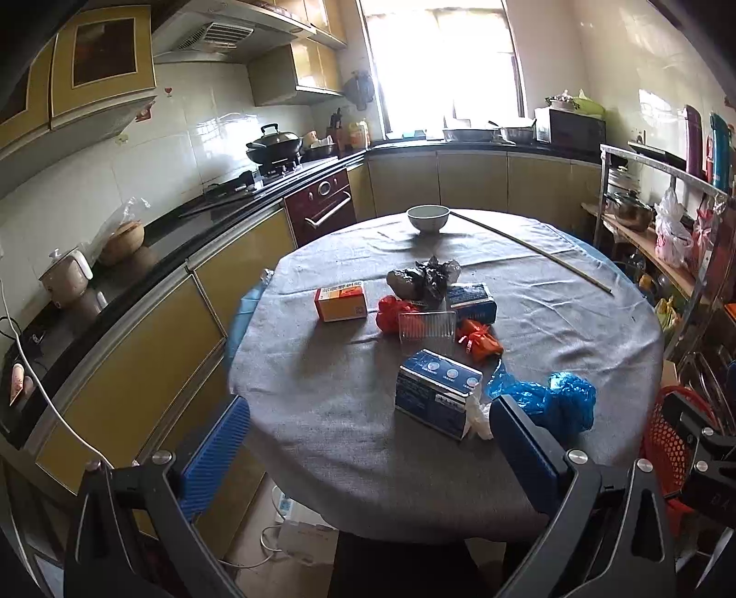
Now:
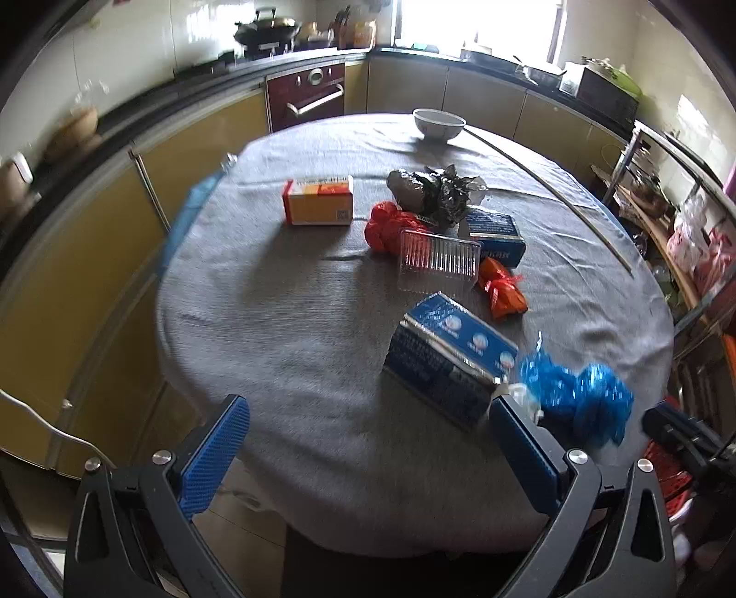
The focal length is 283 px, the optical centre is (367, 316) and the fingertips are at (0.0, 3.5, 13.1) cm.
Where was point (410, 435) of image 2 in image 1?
[417, 448]
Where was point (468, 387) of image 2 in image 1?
[448, 405]
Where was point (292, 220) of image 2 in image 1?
[324, 318]
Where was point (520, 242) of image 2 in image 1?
[490, 302]
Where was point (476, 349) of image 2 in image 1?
[449, 379]
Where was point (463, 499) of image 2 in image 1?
[462, 489]
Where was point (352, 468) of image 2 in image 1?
[376, 472]
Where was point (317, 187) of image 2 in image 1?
[338, 292]
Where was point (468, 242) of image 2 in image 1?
[446, 313]
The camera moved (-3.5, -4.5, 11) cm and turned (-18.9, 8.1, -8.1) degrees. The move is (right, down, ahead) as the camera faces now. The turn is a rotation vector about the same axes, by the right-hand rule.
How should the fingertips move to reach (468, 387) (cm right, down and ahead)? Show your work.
In image 1: (448, 405)
Lens distortion: small
Corrected for the turn = (448, 405) rotated by (18.9, -8.1, 8.1) degrees = (397, 315)
Disparity in y = 315 - 387 = -72 px
Pixels from centre = 315 - 316 = -1 px
Depth = (focal length * move down - pixels from centre * move ahead) / disparity = (283 * (-4.5) - (-1) * 11) / (-72) = (-1273.5 - (-11)) / (-72) = -1262.5 / (-72) = 17.5 cm
Right of the camera: about 6.7 cm
Down from the camera: about 4.7 cm
Offset = (right, down, depth) - fingertips = (6.7, 4.7, 17.5) - (0.0, 3.5, 13.1) = (6.7, 1.2, 4.4) cm
Between the fingers? no
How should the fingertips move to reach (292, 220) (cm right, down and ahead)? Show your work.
In image 1: (324, 318)
Lens distortion: too large to triangulate
Estimated depth: about 31.9 cm
Right of the camera: about -9.0 cm
Down from the camera: about -11.6 cm
Offset = (right, down, depth) - fingertips = (-9.0, -11.6, 31.9) - (0.0, 3.5, 13.1) = (-9.0, -15.1, 18.8) cm
Between the fingers? no
